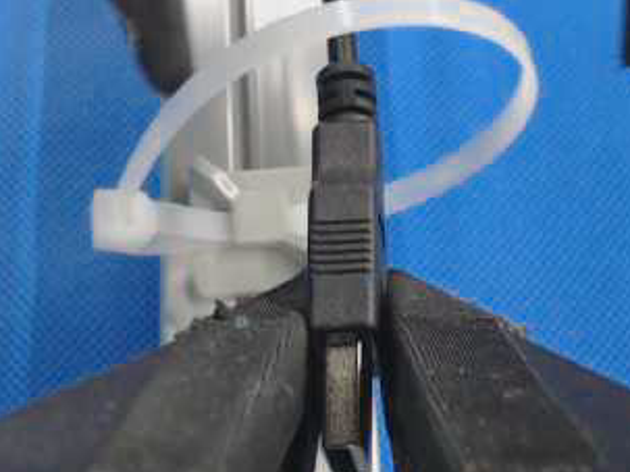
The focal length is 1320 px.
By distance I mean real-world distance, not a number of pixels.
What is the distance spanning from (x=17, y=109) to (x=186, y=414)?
5.84 inches

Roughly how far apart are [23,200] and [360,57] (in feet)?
0.216

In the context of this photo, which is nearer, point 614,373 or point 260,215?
point 260,215

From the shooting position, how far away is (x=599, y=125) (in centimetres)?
23.8

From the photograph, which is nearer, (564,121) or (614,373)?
(614,373)

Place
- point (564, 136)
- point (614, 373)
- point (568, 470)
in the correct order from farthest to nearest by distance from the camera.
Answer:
1. point (564, 136)
2. point (614, 373)
3. point (568, 470)

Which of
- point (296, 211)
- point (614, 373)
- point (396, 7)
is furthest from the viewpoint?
point (614, 373)

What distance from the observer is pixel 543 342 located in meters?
0.216

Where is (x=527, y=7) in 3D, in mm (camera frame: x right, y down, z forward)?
(40, -43, 250)

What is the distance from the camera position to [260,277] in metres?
0.190

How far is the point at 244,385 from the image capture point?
0.102 metres

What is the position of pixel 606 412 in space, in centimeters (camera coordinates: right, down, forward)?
(2.1, 1.2, 9.3)

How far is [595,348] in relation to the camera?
21.6 cm

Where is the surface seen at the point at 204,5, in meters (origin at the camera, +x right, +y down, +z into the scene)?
(-0.017, -0.037, 0.211)

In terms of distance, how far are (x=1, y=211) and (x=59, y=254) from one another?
0.042ft

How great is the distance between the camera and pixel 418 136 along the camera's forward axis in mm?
234

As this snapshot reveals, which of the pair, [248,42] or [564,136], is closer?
[248,42]

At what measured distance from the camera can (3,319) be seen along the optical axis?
21.1 cm

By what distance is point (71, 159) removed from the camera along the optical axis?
227mm

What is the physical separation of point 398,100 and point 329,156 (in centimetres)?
8.2

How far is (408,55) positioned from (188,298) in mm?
73

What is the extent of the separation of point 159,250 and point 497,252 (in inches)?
2.38

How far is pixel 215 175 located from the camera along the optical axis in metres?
0.197
